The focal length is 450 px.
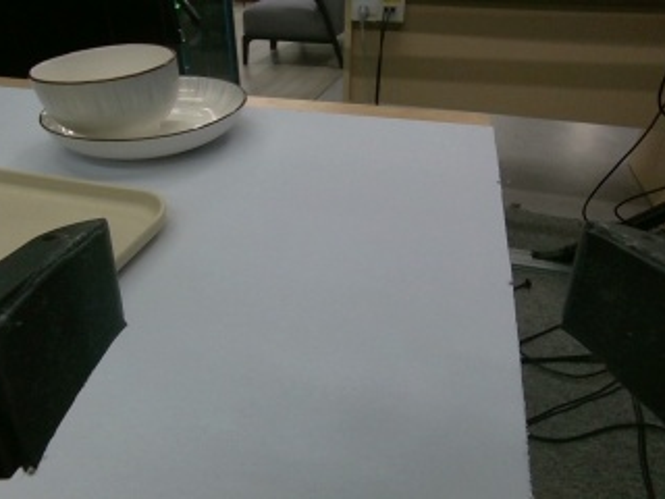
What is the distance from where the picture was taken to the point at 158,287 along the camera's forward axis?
24.5 centimetres

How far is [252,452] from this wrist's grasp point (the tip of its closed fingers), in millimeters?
94

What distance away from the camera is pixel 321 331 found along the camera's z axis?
0.217 metres

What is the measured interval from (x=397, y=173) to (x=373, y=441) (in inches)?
9.18

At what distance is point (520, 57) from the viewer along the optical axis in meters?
1.312

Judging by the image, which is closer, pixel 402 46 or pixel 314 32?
pixel 402 46

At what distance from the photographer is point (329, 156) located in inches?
15.26

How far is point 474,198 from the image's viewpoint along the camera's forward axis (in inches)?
12.72

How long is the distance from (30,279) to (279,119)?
422 millimetres

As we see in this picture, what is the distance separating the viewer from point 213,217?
306mm

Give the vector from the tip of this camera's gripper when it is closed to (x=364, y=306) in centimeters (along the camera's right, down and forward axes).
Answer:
(1.1, 2.3, 11.8)

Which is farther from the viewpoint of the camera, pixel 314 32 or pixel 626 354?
pixel 314 32

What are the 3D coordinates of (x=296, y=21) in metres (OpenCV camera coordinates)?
(-0.237, -1.471, 2.902)

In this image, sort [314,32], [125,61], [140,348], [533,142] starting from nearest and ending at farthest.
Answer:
[140,348], [125,61], [533,142], [314,32]

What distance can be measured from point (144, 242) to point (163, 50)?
0.220 m

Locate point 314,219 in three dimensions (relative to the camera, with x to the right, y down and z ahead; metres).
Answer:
(-0.012, -0.020, 0.302)

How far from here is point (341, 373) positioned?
0.644 feet

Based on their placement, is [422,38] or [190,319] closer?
[190,319]

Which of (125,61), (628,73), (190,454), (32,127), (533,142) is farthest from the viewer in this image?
(533,142)

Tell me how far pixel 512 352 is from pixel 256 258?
145mm

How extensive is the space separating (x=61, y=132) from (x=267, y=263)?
0.228 metres

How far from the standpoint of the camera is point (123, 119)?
1.142 feet

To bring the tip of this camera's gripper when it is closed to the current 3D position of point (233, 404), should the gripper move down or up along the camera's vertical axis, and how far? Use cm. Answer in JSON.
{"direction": "down", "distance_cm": 5.7}

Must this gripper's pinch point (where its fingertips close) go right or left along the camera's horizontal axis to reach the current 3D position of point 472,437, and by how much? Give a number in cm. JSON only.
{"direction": "right", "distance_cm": 4.7}

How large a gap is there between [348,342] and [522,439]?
0.265 feet

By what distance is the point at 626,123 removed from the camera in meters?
1.318

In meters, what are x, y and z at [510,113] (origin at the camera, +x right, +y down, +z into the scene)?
(0.547, -0.420, 1.408)
